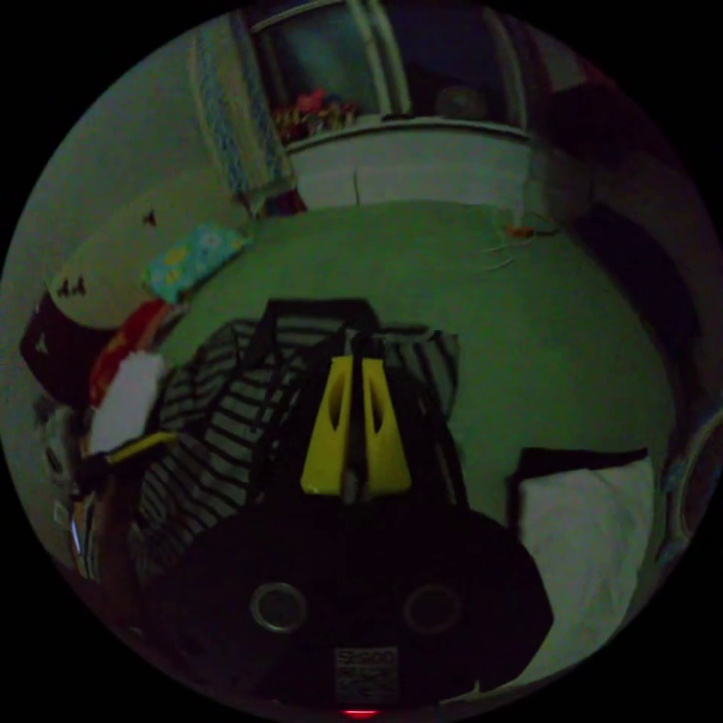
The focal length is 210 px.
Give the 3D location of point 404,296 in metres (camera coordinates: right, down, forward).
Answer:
(0.092, -0.157, 0.457)

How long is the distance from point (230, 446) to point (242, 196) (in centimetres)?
175.0

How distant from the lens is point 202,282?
79.7 cm

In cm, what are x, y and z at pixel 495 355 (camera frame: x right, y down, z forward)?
(23.0, -2.0, 32.8)

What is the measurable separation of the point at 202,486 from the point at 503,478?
0.474 meters

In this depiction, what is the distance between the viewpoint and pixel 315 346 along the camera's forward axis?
0.376 m

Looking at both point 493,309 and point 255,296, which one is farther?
point 255,296

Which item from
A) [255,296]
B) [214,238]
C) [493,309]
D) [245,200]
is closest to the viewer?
[493,309]

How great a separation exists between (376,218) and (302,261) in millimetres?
427

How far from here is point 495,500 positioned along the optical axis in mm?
207

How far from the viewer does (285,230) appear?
96.9cm

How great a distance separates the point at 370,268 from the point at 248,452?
52.6 cm

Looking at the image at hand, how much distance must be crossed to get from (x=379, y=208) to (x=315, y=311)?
0.866 metres

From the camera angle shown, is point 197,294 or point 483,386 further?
point 197,294

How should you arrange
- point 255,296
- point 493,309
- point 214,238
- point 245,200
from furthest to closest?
1. point 245,200
2. point 214,238
3. point 255,296
4. point 493,309

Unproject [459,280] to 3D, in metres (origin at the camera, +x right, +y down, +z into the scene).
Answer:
(0.231, -0.209, 0.463)

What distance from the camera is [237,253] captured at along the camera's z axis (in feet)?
3.009

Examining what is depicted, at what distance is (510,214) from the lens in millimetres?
742

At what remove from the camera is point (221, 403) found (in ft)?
1.187

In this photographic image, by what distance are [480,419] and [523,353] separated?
16.0cm

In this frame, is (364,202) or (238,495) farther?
(364,202)

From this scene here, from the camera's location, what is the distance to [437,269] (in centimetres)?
50.1

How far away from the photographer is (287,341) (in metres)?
0.398
